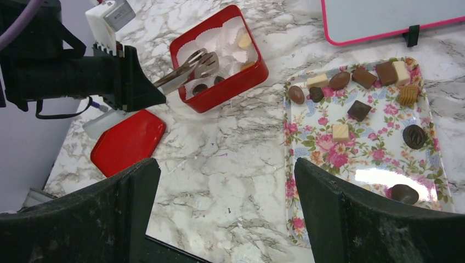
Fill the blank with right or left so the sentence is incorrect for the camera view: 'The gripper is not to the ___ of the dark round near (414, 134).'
left
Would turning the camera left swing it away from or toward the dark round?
away from
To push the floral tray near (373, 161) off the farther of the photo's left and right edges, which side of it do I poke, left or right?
right
